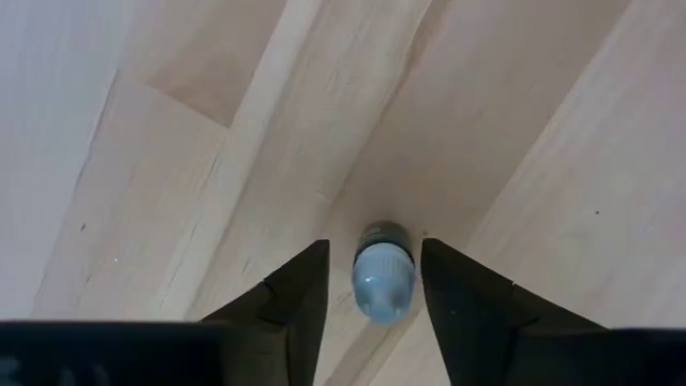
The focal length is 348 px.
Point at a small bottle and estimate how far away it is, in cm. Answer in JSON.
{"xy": [382, 281], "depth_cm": 9.4}
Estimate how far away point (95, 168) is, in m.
0.13
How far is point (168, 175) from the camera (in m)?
0.13
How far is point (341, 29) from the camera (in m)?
0.11
